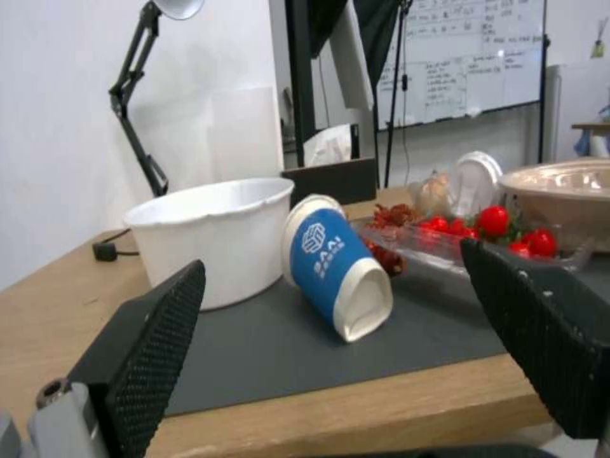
(1) Distance of the spot at [294, 359] from the lens? (Unit: cm)
Solution: 26.6
(2) Quick one: the spot at [592, 90] or the spot at [124, 96], which is farther out from the camera?
Solution: spot at [592, 90]
(3) The spot at [528, 145]: more than 400 cm from the lens or not?
Solution: No
(4) Need the farther of the spot at [546, 124] and the spot at [231, 413] from the camera.
Solution: spot at [546, 124]
